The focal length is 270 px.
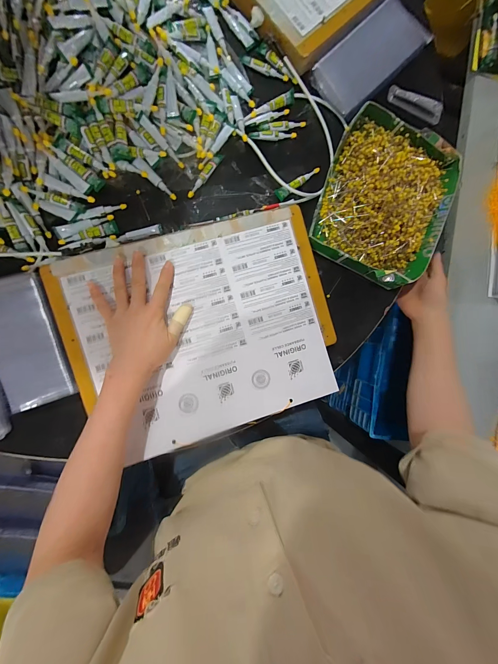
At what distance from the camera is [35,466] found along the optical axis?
0.554 metres

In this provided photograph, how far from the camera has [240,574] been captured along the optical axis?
18.8cm

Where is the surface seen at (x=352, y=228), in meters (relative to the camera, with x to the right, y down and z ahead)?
(0.174, -0.173, 0.459)

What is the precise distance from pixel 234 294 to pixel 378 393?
1.613 feet

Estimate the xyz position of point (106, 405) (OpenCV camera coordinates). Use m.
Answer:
(-0.168, 0.086, 0.323)

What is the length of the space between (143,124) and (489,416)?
2.608 feet

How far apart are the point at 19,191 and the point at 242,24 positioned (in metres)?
0.435

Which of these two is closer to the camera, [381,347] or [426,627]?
[426,627]

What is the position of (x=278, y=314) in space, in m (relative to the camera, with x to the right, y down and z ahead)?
(0.045, -0.027, 0.419)

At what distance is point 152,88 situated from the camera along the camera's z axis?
15.47 inches

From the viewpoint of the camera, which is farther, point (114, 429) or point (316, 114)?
point (316, 114)

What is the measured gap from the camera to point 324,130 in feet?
1.529

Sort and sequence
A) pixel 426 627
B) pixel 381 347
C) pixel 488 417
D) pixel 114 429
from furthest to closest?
pixel 381 347 → pixel 488 417 → pixel 114 429 → pixel 426 627

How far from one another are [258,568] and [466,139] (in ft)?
2.400

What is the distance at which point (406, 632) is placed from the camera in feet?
0.476

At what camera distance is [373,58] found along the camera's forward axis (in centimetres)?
45.8

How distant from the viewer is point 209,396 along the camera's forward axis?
1.316 feet

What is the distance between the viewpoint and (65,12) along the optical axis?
373 millimetres

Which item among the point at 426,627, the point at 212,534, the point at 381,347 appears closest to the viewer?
the point at 426,627

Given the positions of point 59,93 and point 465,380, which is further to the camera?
point 465,380

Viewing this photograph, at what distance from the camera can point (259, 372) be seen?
41.3cm

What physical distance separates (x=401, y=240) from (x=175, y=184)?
37.6cm

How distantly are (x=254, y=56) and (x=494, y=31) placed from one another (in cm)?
44.0
